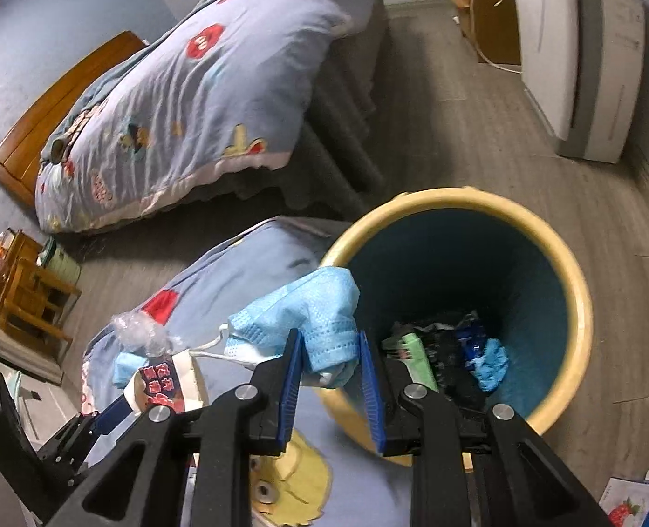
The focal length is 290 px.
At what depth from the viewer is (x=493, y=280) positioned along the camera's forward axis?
318mm

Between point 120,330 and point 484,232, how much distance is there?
0.480m

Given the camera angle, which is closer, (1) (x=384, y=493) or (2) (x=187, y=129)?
(1) (x=384, y=493)

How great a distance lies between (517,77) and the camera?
73.3cm

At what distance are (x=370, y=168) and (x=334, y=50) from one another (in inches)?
10.16

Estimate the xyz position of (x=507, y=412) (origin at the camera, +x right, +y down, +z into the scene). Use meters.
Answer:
(0.052, 0.042, 0.061)

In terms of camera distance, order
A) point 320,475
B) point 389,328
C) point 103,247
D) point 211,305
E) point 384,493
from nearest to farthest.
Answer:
point 384,493, point 320,475, point 211,305, point 389,328, point 103,247

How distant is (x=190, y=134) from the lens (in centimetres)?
41.2

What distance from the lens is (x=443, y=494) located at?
3.9 centimetres

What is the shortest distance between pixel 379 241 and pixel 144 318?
12.69 inches

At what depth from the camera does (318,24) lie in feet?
0.880

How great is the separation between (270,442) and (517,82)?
1211mm

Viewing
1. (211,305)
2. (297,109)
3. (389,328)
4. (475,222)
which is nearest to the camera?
(475,222)

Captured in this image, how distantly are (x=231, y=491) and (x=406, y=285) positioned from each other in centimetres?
34.2

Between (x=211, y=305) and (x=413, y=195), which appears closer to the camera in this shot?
(x=413, y=195)

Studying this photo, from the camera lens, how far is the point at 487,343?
0.367 metres

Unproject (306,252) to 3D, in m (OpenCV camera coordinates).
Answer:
(-0.023, -0.015, 0.368)

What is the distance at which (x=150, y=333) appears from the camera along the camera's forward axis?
1.058ft

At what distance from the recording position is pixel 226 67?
285 mm

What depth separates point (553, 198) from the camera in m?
0.477

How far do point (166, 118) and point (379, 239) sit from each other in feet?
1.524

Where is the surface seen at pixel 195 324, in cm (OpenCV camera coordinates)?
(-17.0, 7.9, 34.5)

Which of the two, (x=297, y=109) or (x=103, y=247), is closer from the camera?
(x=297, y=109)
